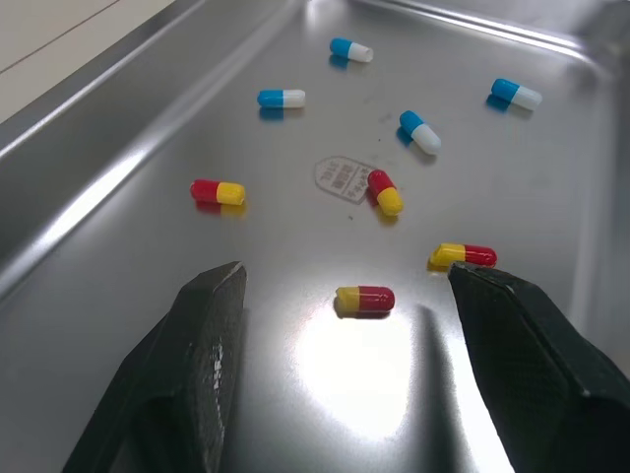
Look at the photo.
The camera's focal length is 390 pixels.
[request] How far from the camera would you say the red-yellow capsule seen at x=364, y=298 is (cm)? Number only.
[reply] 11.2
[request] Depth of the spot at pixel x=410, y=375 from the viewer (cm)? Number only.
[reply] 10.4
[request] Given the spot at pixel x=391, y=454 and the spot at pixel x=603, y=80, return the one farther from the camera.
[reply] spot at pixel x=603, y=80
[request] what is distance of the spot at pixel x=183, y=22 to the camera
Use cm. Number only.
[reply] 17.3
